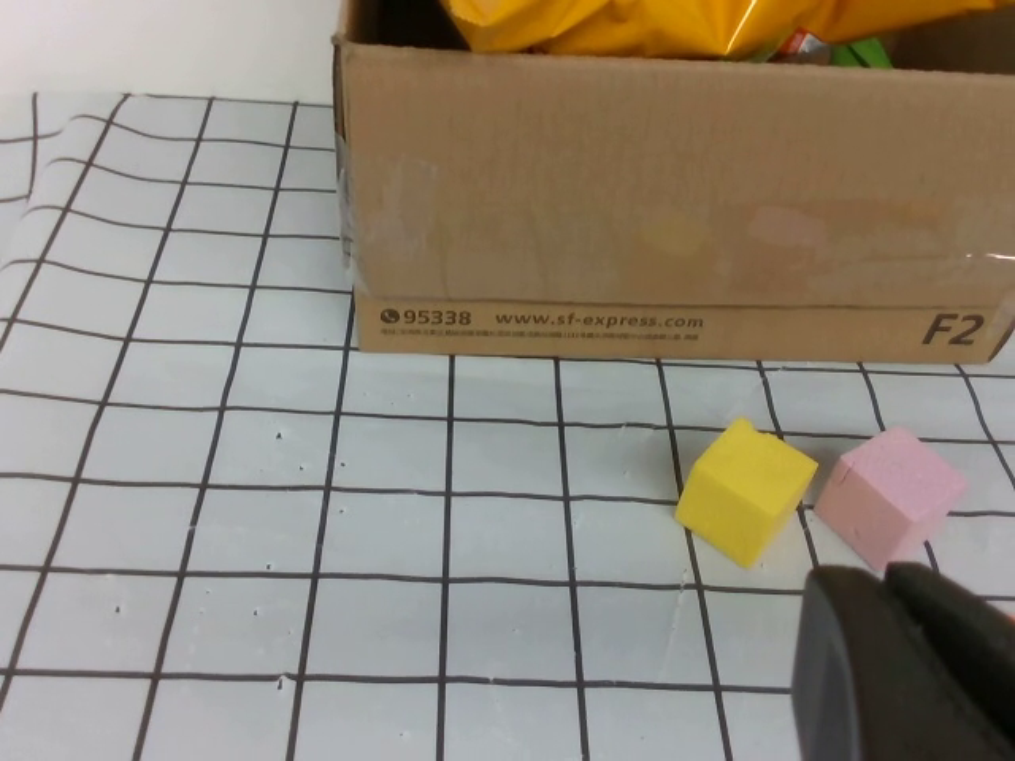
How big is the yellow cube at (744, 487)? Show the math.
Actual size ~ 4.9 cm
Edges: (707, 540), (778, 440)
Size in pixels = sqrt((778 - 707)**2 + (540 - 440)**2) = 123 px
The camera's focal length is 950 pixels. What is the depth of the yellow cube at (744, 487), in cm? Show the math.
Depth = focal length * actual size / size in pixels = 950 * 4.9 / 123 = 37.8 cm
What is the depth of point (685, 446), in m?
0.43
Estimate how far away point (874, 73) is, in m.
0.35
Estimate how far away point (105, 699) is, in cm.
32.9
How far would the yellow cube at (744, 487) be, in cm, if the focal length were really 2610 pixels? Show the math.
Depth = focal length * actual size / size in pixels = 2610 * 4.9 / 123 = 104.0 cm
